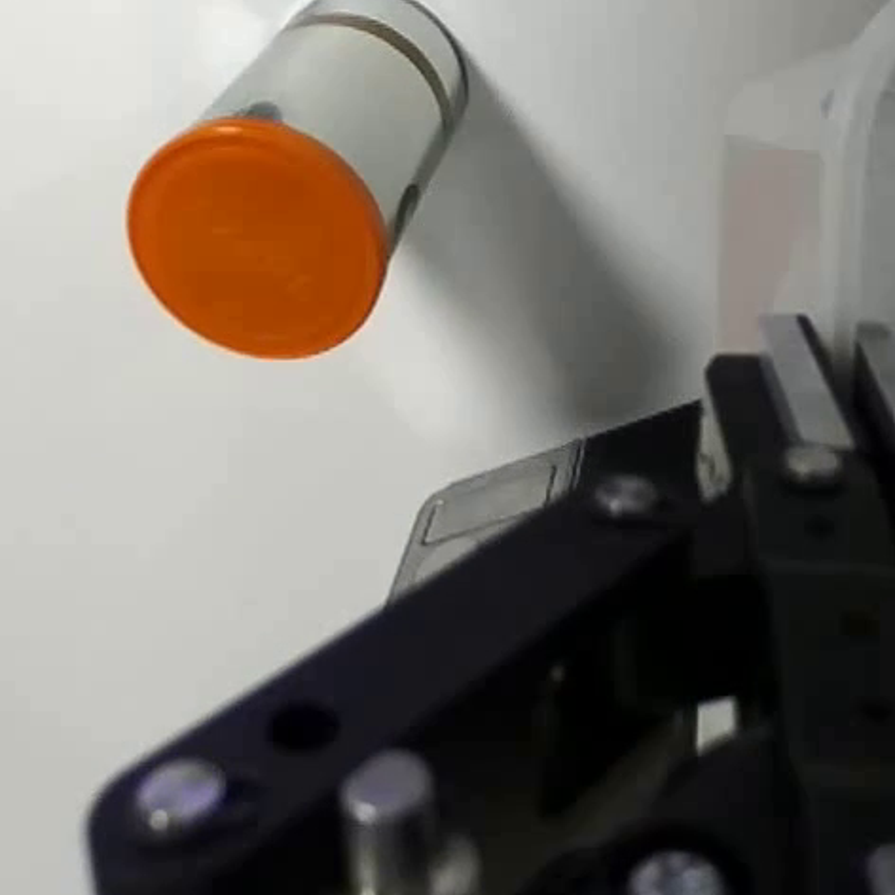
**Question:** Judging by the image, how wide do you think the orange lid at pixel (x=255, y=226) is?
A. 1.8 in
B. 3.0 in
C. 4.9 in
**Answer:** B. 3.0 in

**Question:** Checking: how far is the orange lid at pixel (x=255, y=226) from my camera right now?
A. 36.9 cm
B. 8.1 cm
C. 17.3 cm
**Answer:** A. 36.9 cm

